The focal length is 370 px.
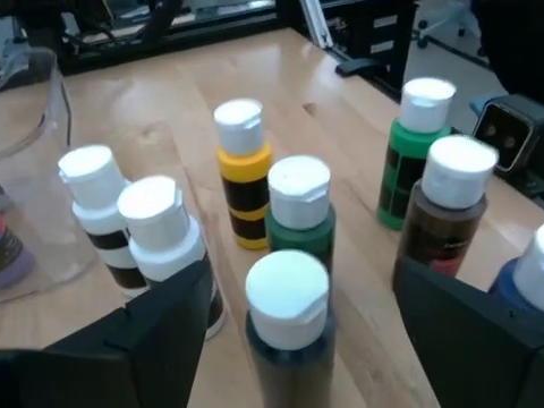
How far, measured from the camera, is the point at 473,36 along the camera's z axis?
2.453 metres

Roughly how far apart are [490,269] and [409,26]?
0.569 meters

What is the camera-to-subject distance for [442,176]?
0.158 meters

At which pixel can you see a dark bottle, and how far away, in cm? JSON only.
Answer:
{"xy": [287, 312], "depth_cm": 11.1}

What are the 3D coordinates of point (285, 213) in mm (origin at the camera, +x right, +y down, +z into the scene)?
(6, 4, 160)

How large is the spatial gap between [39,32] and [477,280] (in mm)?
592

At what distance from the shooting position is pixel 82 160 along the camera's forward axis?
0.597ft

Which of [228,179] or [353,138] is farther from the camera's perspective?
[353,138]

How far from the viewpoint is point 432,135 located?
0.211 meters

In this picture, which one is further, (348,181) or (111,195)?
(348,181)

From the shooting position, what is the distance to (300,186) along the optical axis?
0.154 metres

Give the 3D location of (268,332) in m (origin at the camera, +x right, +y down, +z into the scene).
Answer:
(-0.001, 0.042, 0.119)

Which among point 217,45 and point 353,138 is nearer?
point 353,138

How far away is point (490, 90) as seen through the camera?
2039 mm

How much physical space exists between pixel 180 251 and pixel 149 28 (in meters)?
0.483

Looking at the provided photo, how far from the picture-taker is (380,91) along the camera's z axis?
42.1 cm

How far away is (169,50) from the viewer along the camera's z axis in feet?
1.813
